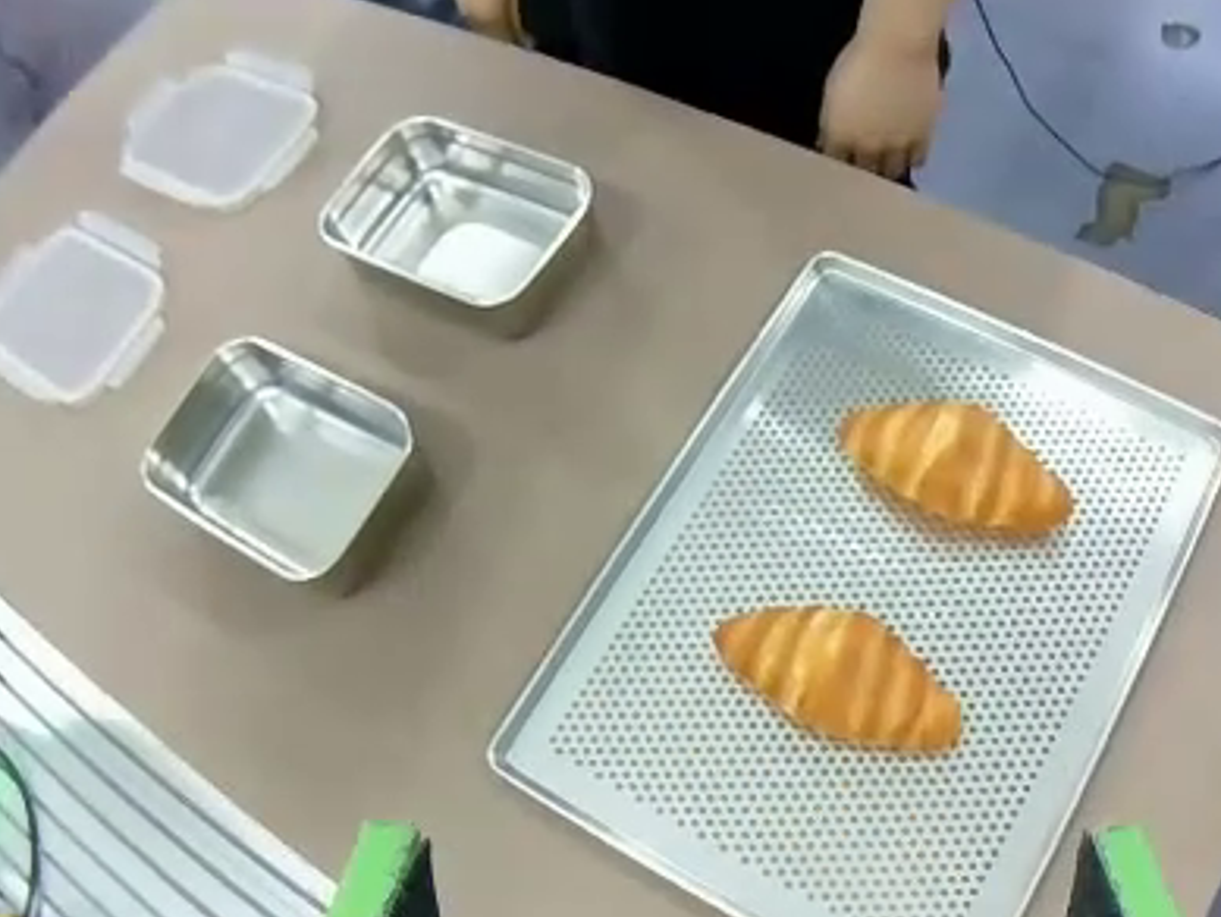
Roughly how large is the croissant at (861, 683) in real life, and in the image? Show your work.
Physical size ≈ 14.1 cm
Opposite edges: (732, 619), (960, 733)
Apparent size = √((960 − 732)² + (733 − 619)²) = 255 px
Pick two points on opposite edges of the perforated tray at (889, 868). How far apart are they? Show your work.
Physical size ≈ 31.0 cm
Opposite edges: (648, 499), (1107, 740)
Apparent size = √((1107 − 648)² + (740 − 499)²) = 518 px
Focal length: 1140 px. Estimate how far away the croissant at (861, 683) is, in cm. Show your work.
Depth = focal length × physical size / apparent size = 1140 × 14.1 / 255 = 63.0 cm
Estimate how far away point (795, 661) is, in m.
0.609
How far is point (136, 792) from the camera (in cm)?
79.3
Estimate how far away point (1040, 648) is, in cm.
64.4
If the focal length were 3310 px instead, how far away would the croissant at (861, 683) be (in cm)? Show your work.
Depth = focal length × physical size / apparent size = 3310 × 14.1 / 255 = 183.0 cm
